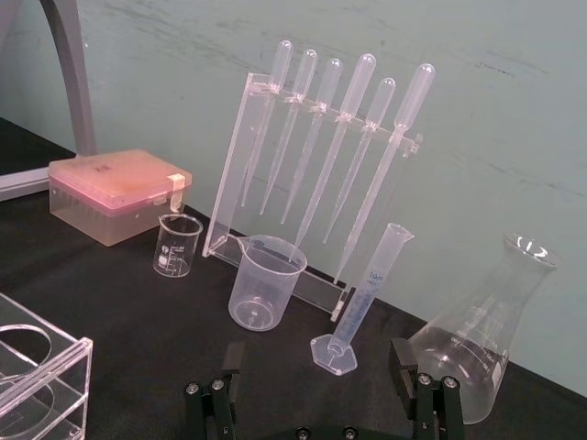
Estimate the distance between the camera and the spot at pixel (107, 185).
0.335 m
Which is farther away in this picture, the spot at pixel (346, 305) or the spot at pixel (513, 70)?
The spot at pixel (513, 70)
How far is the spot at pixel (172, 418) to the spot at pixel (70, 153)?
0.413 m
